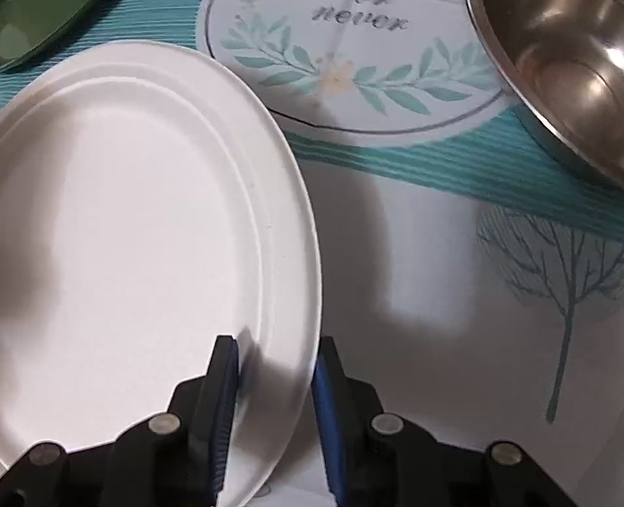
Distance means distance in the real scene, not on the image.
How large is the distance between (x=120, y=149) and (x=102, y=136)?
1.3cm

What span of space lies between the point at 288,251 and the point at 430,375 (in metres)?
0.08

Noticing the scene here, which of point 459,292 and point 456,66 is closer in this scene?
point 459,292

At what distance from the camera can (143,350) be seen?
14.2 cm

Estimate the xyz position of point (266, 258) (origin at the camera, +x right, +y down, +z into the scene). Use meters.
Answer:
(-0.014, 0.002, 0.124)

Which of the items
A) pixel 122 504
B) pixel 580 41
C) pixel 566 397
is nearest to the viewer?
pixel 122 504

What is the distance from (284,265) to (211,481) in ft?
0.23

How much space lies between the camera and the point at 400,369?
15.1 centimetres

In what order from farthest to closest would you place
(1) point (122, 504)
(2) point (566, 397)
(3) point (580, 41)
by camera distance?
(3) point (580, 41), (2) point (566, 397), (1) point (122, 504)

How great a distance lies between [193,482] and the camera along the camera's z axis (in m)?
0.06

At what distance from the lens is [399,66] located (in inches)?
7.12

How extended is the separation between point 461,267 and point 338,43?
12.8 centimetres

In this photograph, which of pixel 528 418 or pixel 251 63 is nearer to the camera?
pixel 528 418

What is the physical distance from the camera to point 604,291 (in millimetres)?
145

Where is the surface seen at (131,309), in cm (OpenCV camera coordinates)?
(-7.1, 2.3, 14.5)

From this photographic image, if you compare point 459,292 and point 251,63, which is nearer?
point 459,292

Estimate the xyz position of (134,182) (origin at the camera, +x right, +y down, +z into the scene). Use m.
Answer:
(-0.071, -0.028, 0.146)

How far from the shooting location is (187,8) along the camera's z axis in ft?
0.69

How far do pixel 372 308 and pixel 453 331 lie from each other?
35 millimetres

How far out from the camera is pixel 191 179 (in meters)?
0.14

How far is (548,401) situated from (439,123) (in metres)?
0.13

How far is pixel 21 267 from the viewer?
0.16 meters

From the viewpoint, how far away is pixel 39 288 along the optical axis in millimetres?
154
